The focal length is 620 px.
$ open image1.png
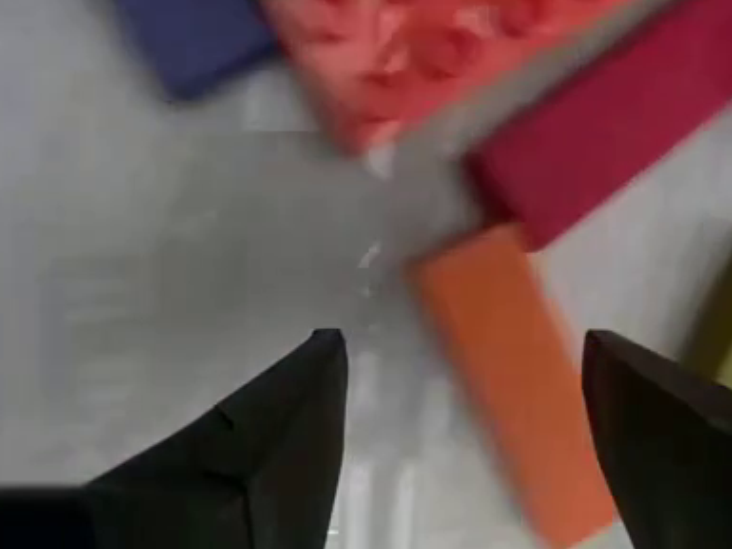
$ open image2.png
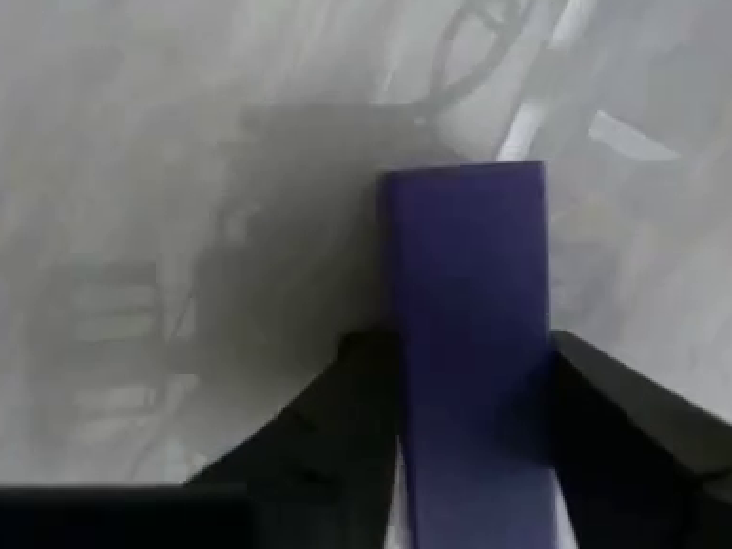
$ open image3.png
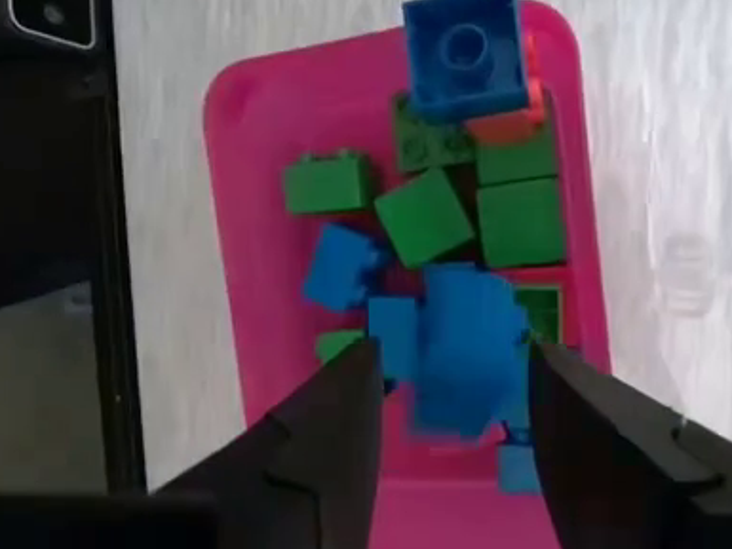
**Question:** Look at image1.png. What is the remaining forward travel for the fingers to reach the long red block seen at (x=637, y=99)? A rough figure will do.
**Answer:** 4 centimeters

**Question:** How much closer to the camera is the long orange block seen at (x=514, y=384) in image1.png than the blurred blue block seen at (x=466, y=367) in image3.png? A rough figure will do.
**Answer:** 8 centimeters

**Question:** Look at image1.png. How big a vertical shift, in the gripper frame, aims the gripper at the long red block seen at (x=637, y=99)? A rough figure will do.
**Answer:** 4 centimeters up

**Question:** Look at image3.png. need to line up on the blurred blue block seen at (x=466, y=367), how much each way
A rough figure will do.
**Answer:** 1 centimeter right; 5 centimeters down

